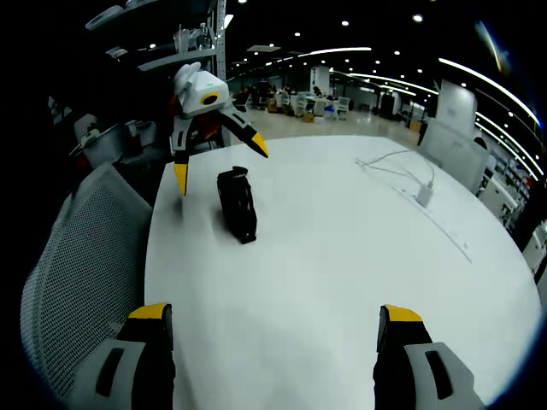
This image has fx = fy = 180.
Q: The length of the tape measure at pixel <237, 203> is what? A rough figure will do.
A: 5 inches
